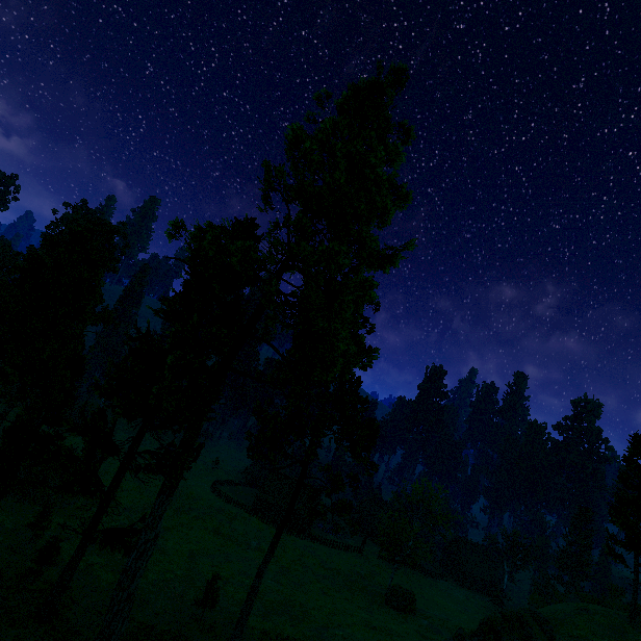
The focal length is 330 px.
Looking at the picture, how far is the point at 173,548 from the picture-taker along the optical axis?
129 feet

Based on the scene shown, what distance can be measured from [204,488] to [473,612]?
5133 cm

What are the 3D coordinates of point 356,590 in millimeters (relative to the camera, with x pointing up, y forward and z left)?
(-36704, 44874, -4888)

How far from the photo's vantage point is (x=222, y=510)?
53364mm

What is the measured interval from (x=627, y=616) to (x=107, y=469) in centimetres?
6769

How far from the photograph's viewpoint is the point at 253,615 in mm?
31689

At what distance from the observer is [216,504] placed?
55.0 meters

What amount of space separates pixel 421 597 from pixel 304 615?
91.5 ft

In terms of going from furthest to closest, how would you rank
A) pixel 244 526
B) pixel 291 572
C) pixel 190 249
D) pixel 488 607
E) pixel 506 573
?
pixel 506 573 → pixel 488 607 → pixel 244 526 → pixel 291 572 → pixel 190 249

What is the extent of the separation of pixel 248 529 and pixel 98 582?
25088 millimetres

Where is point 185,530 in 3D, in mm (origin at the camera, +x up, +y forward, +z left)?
(-28506, 45118, 18225)

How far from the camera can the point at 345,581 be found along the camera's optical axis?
47165 millimetres

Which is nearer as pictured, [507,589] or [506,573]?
[506,573]

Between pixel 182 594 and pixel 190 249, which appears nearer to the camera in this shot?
pixel 190 249

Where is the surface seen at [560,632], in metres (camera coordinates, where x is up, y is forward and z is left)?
(-25.88, 27.24, -19.88)

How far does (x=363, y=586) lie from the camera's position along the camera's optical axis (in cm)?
4679

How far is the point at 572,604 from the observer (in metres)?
31.3

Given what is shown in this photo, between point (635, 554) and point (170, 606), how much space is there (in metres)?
42.7

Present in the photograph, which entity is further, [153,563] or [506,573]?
[506,573]

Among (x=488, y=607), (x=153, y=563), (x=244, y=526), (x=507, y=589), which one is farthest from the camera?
(x=507, y=589)

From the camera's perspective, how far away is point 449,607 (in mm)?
51987

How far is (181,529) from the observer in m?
45.0

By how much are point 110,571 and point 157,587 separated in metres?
4.60
